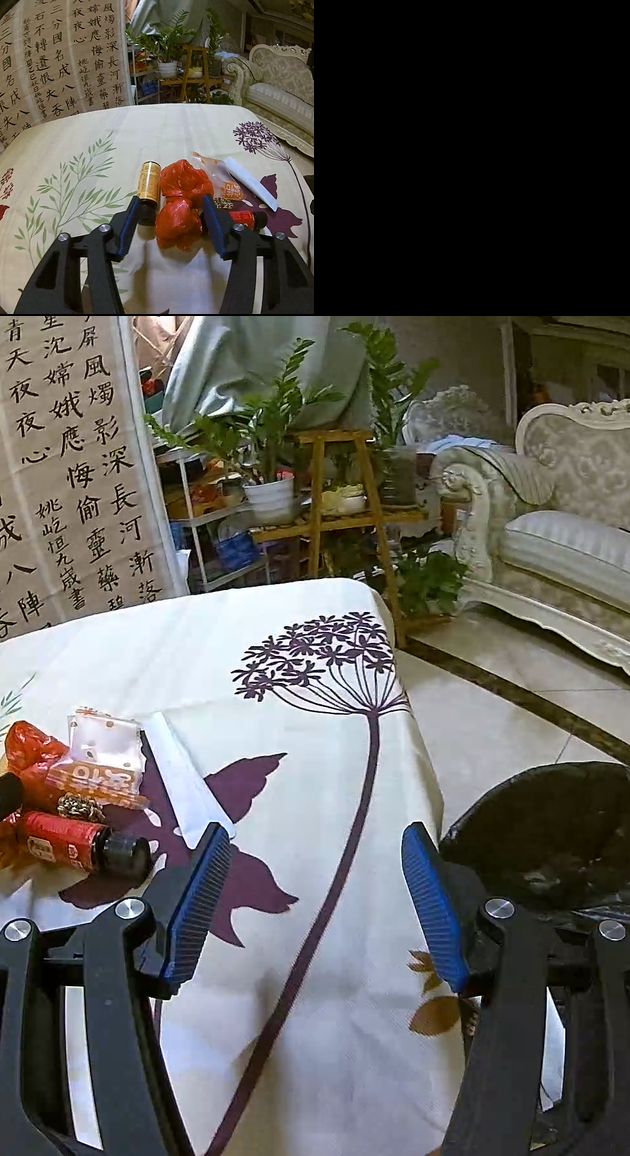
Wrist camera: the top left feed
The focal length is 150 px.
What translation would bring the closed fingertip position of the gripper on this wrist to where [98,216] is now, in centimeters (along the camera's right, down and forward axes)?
(-7.8, 2.6, 1.9)

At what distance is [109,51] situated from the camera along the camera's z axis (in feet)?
2.27

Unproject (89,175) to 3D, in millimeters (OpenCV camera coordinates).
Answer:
(-96, 25, 195)

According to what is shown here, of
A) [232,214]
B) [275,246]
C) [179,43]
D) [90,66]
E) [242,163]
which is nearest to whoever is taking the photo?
[275,246]

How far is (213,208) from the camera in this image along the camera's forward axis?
0.300 ft

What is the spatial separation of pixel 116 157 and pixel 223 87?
2.56 metres

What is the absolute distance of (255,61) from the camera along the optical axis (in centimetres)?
134.6

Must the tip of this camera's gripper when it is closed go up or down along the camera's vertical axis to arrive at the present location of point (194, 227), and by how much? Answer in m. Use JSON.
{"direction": "down", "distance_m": 0.020}

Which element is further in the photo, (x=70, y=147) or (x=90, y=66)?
(x=90, y=66)

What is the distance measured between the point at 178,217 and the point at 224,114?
268mm

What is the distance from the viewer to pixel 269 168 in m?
0.17

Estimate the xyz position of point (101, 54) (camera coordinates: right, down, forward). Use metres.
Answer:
(-0.343, -0.599, 0.672)

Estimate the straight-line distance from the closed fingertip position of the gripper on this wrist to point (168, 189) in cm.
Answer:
1.1

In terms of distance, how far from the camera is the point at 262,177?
0.541 ft

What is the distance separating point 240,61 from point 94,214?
63.36 inches

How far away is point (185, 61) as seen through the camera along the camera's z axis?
3.212 ft

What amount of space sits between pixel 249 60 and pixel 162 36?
1.50 m

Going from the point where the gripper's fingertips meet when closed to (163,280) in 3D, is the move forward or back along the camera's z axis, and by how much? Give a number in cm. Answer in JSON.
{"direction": "back", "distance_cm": 3.3}

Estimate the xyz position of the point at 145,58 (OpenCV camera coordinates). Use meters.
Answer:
(-0.137, -1.003, 1.262)

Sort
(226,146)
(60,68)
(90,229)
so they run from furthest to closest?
(60,68) > (226,146) > (90,229)

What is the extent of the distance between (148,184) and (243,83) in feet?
4.95

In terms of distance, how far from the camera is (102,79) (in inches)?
30.44

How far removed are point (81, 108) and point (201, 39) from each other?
1356mm

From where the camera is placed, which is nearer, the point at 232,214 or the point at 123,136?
the point at 232,214

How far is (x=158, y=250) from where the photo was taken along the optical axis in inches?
4.64

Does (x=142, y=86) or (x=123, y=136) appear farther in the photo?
(x=142, y=86)

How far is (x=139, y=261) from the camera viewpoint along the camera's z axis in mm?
111
